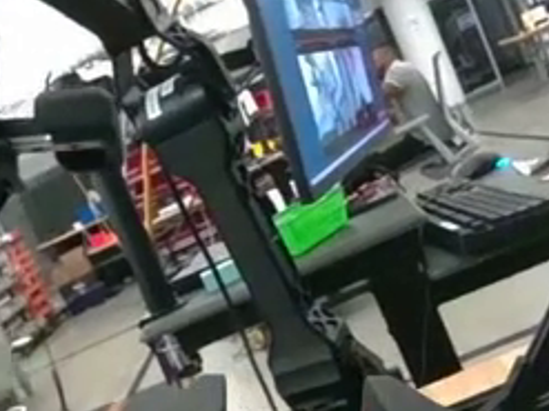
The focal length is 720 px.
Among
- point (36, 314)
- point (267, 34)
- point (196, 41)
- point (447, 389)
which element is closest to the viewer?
point (196, 41)

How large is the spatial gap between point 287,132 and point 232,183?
0.332 metres

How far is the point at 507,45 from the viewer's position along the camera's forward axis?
5016 millimetres

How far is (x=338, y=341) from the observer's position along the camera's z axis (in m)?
0.631

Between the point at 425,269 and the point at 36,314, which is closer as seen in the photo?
the point at 425,269

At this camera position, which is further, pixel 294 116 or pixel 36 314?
pixel 36 314

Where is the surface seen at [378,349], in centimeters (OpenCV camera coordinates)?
(15.4, 21.6, 106.9)

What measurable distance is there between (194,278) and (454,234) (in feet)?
1.369

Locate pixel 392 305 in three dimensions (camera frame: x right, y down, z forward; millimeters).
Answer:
(170, 147, 1054)

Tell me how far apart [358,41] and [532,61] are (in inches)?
159.55

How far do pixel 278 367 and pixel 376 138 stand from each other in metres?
0.750

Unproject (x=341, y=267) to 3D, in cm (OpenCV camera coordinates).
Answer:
(9.4, 9.1, 104.4)

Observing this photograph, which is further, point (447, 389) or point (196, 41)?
point (447, 389)

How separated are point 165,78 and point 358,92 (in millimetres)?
707

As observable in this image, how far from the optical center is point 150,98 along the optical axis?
0.601 m

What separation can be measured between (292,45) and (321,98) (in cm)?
9.9

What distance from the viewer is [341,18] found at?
126.4 cm

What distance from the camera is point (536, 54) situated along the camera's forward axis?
5013 millimetres

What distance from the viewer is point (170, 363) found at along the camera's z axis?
3.672 ft

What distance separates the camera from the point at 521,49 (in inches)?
197.76

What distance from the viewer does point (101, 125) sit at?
376 millimetres

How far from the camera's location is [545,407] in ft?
2.098

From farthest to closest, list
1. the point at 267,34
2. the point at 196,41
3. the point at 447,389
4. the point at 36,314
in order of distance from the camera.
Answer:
the point at 36,314, the point at 267,34, the point at 447,389, the point at 196,41
